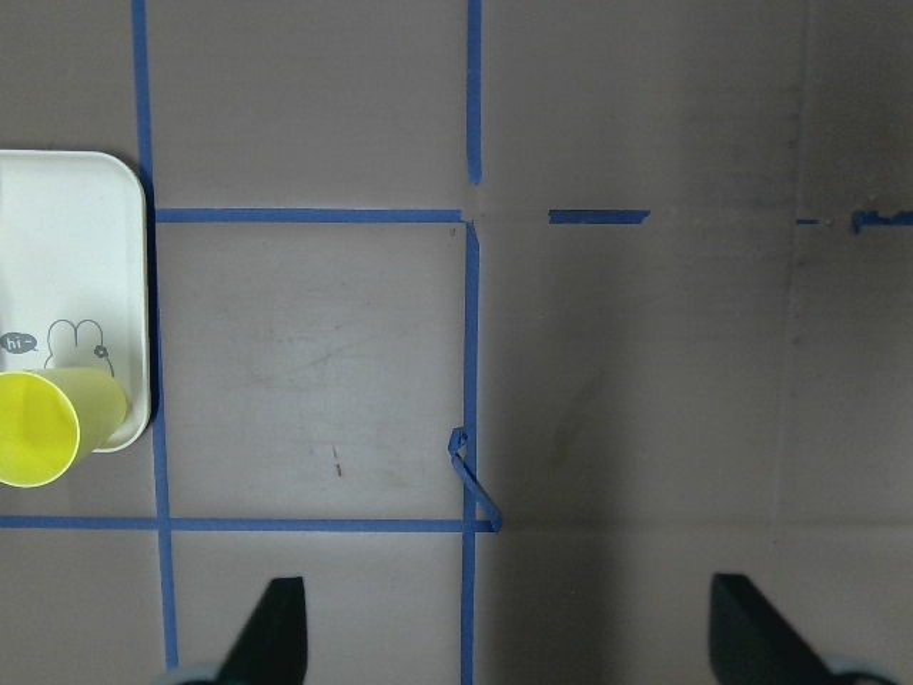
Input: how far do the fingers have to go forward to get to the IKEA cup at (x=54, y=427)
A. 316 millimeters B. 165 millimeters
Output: A
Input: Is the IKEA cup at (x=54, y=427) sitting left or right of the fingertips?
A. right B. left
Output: B
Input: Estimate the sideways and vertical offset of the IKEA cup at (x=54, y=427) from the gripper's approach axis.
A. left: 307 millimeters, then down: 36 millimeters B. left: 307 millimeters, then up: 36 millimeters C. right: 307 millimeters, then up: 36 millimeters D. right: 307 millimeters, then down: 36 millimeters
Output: A
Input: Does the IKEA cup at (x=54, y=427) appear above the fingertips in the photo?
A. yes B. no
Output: A
